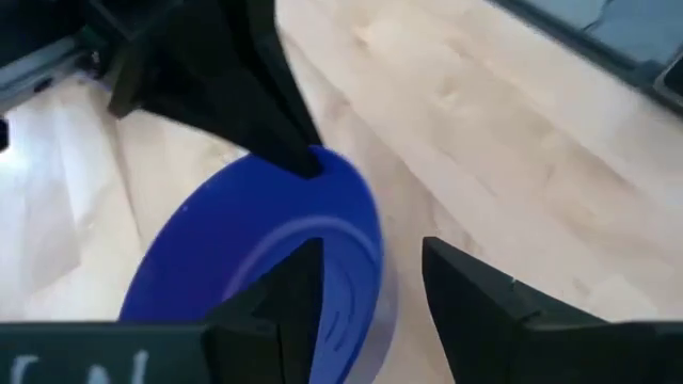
**Question:** Need the camera-distance difference: the surface at 550,236 minus the surface at 128,345. I need it in centimeters.
**Answer:** 15.9 cm

**Question:** Say which is more distant from the camera: the surface at 48,315 or the surface at 667,307.
**Answer:** the surface at 48,315

**Question:** Depth to the surface at 42,229, please. I need it in centimeters.
**Answer:** 26.9 cm

**Question:** Is the surface at 491,26 nearer than 10 cm to the camera or not? Answer yes or no.
**Answer:** no

**Question:** The surface at 136,180 — depth in centimeters?
**Answer:** 27.2 cm

